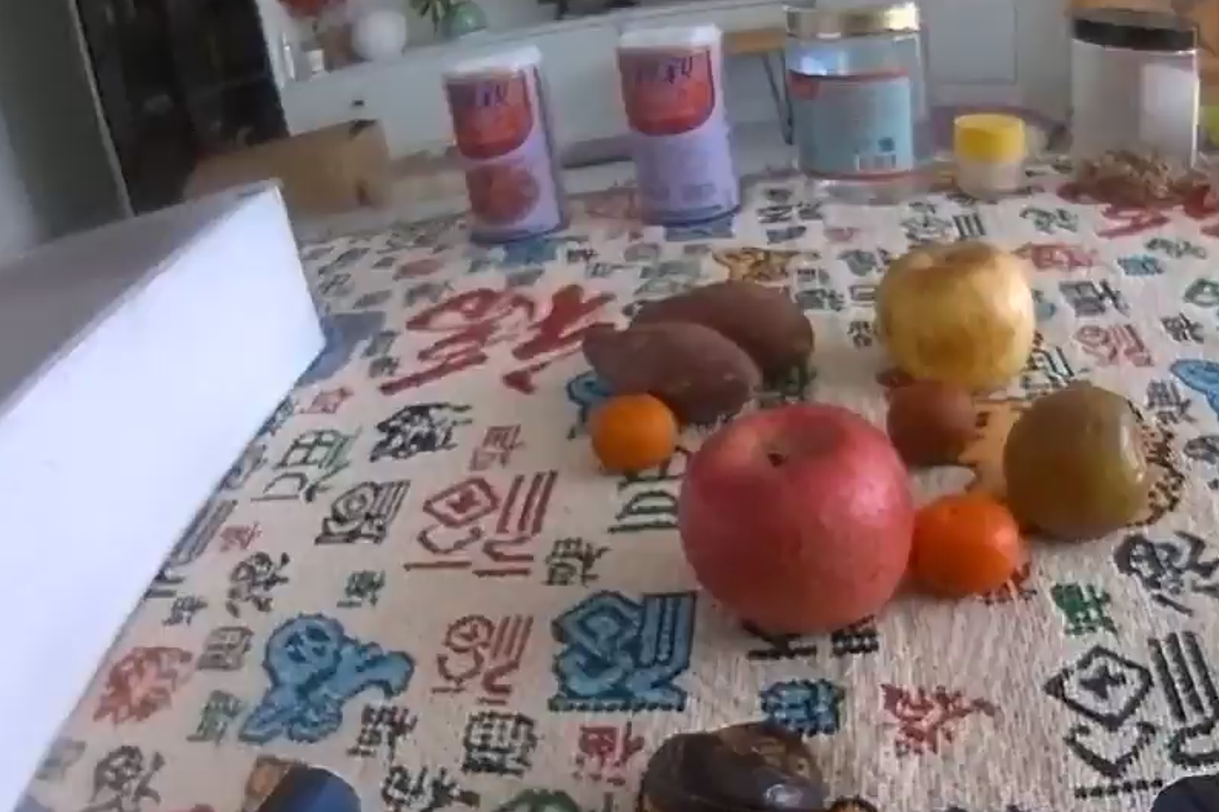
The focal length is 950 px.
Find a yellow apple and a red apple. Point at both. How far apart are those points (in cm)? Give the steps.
Yellow apple: at (953, 306), depth ~ 34.3 cm
Red apple: at (800, 500), depth ~ 24.3 cm
Offset in the image plane ~ 9.7 cm
Depth offset = 34.3 - 24.3 = 10.0 cm
Total distance = sqrt(offset in the image plane**2 + depth offset**2) = sqrt(9.7**2 + 10.0**2) = 13.9 cm
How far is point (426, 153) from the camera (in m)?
2.78
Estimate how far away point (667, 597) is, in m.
0.29
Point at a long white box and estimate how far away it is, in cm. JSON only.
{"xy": [31, 397], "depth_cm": 25.6}
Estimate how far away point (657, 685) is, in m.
0.26
